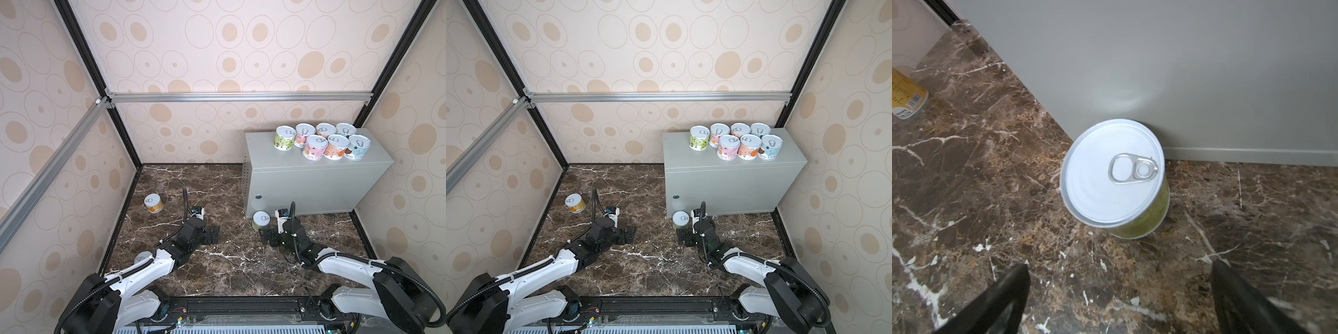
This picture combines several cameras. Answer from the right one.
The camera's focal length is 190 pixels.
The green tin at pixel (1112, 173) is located 5.6 cm from the end effector's fingertips.
